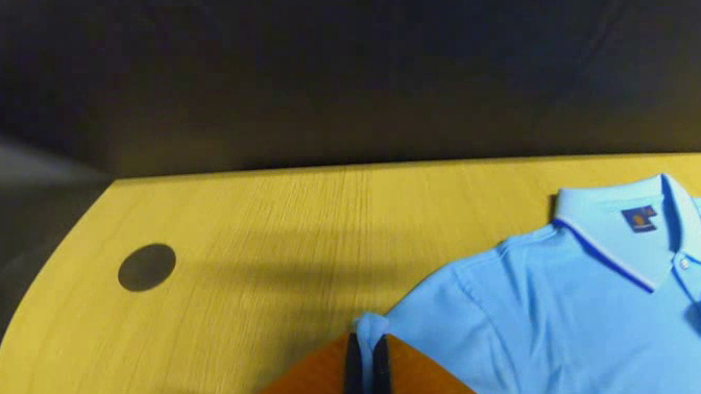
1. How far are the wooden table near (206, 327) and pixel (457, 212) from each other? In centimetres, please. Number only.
19.5
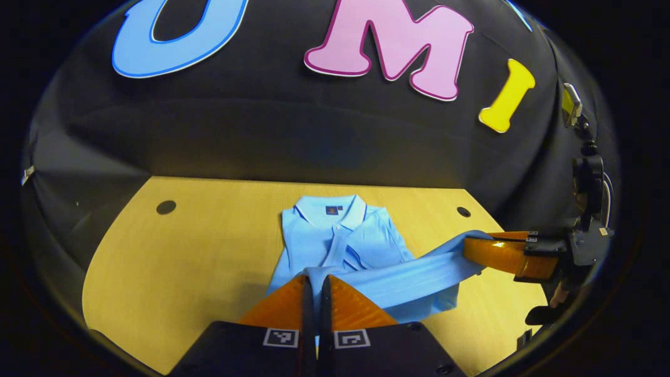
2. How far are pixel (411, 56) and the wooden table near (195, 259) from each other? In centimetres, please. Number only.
57.1
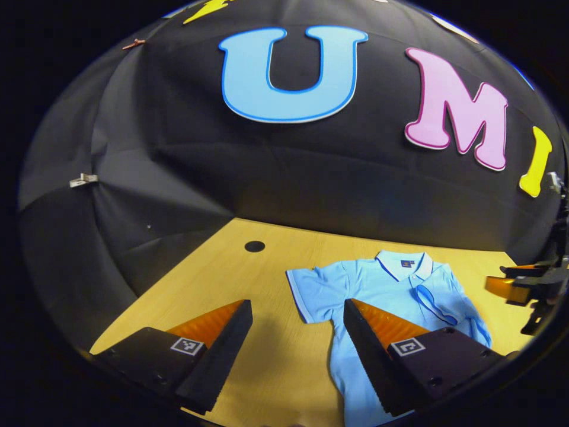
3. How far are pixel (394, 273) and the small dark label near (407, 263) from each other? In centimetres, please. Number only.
7.0
